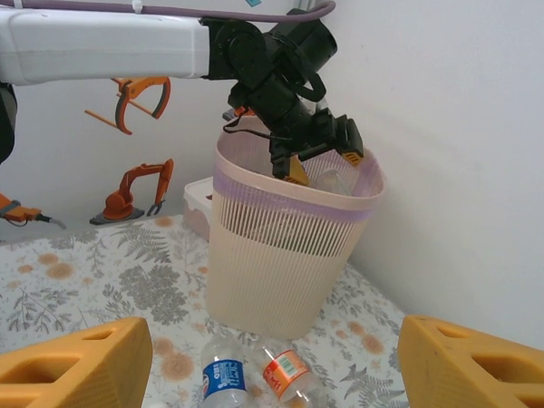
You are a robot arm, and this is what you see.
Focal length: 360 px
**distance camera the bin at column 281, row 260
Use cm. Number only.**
51.6

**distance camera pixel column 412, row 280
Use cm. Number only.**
76.1

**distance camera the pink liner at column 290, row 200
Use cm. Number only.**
45.5

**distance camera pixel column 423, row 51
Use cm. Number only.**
67.6

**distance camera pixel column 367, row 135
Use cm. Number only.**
80.2

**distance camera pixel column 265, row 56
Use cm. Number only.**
38.3

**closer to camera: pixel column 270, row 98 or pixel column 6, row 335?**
pixel column 270, row 98

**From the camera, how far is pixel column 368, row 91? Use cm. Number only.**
78.4

